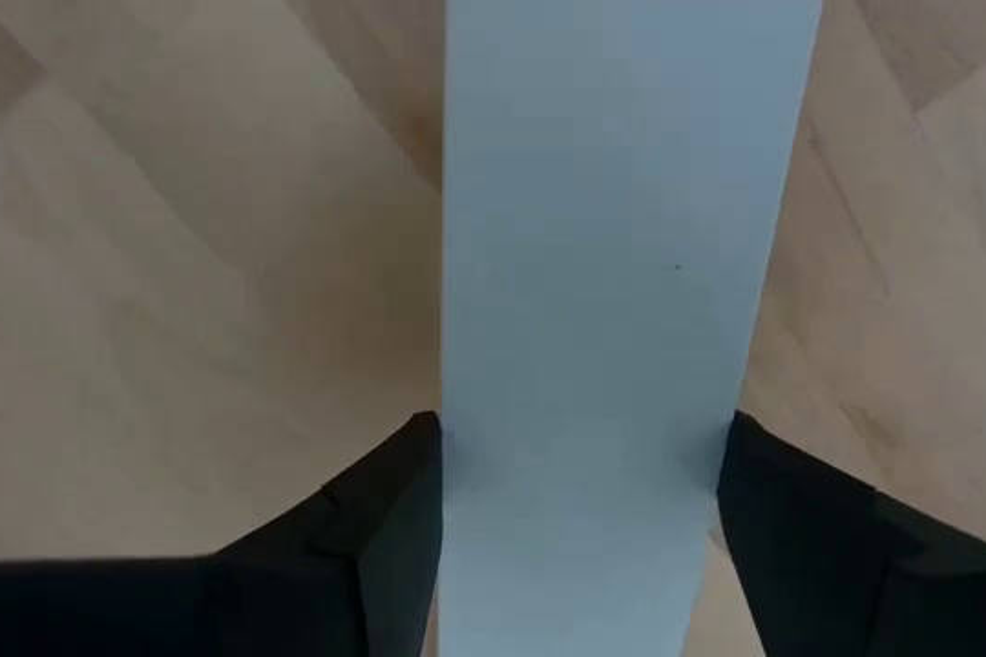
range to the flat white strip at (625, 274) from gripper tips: 3.5 cm
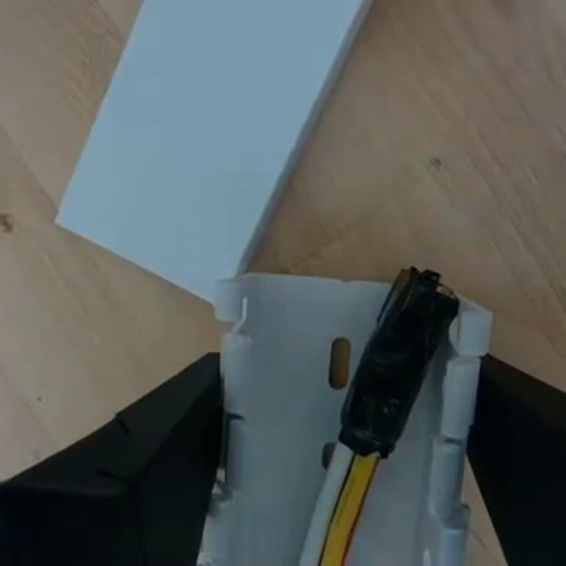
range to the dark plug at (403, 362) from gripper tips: 2.0 cm
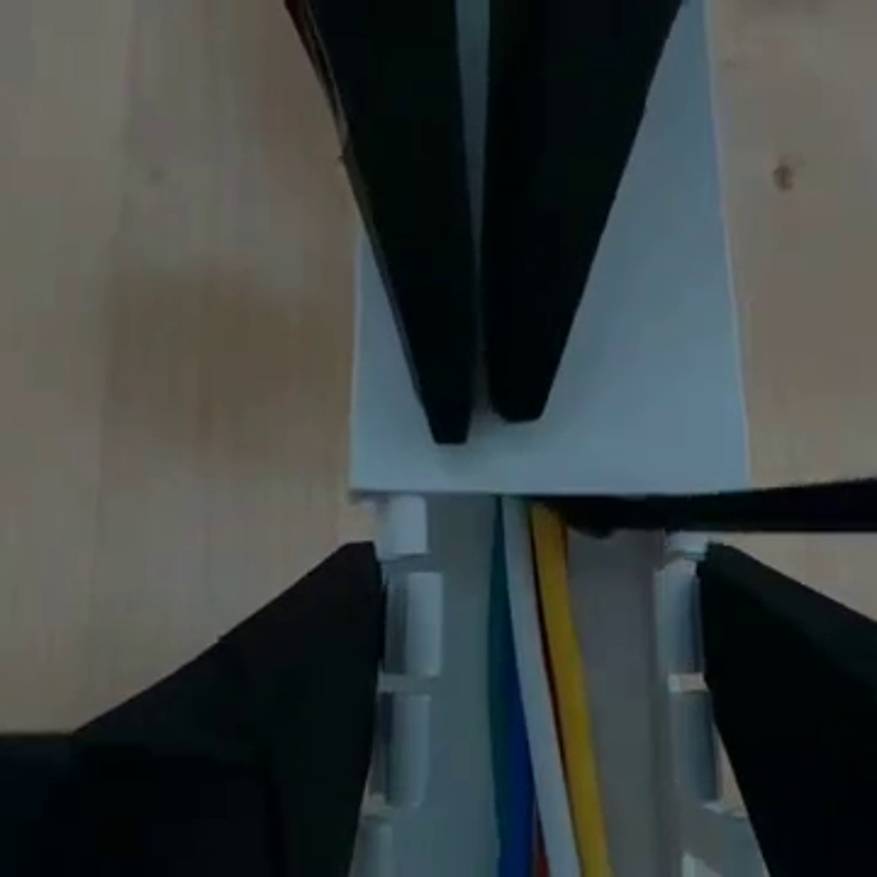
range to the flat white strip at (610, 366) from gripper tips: 3.2 cm
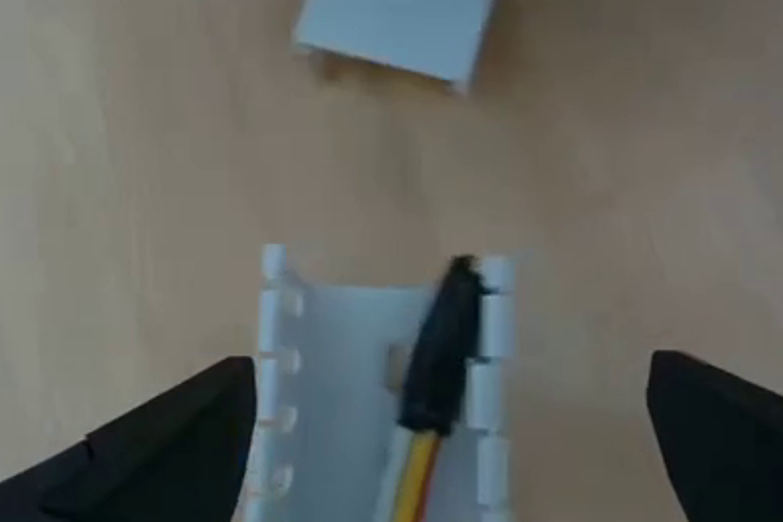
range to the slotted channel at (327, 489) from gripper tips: 7.8 cm
